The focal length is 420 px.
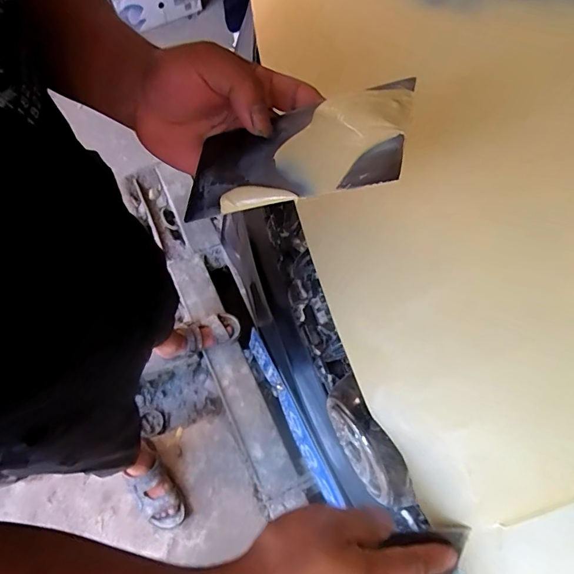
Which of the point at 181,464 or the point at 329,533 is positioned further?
the point at 181,464

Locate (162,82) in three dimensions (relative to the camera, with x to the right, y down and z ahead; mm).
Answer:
(-74, -121, 247)

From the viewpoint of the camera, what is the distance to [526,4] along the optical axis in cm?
35.6

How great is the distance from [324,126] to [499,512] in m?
0.283

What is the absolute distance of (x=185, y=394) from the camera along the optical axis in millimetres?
1438

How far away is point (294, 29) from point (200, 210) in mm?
341

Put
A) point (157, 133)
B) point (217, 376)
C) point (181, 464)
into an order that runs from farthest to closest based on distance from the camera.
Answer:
point (217, 376)
point (181, 464)
point (157, 133)

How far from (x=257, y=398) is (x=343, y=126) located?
1126mm

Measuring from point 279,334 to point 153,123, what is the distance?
46.5 centimetres

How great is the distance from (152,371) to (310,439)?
81.4 centimetres

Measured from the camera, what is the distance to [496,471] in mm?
295

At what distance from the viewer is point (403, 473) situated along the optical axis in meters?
0.390

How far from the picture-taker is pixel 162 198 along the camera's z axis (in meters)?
1.499

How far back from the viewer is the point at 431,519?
0.309m

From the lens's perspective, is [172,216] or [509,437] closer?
[509,437]

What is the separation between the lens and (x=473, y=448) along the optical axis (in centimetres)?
30.4

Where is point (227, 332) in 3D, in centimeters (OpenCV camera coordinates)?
(-18.1, 13.9, 127.4)

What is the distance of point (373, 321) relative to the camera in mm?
352

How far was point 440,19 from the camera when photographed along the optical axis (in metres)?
0.373

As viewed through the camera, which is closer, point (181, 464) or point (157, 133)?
point (157, 133)

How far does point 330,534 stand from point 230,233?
2.888 feet

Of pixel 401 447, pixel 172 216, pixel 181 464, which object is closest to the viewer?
pixel 401 447

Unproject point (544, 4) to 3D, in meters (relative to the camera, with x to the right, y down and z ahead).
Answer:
(0.218, -0.239, 0.353)
